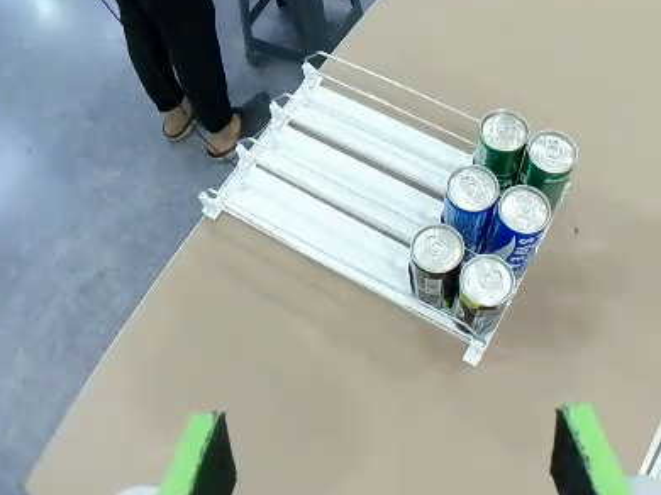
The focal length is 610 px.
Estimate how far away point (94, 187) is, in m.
1.789
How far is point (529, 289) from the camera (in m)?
0.691
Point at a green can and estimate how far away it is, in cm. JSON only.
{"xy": [502, 131], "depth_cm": 61.2}
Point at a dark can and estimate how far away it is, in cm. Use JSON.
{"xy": [472, 192], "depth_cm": 58.3}
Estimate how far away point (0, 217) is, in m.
1.752
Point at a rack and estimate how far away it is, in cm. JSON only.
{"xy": [344, 175], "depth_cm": 74.9}
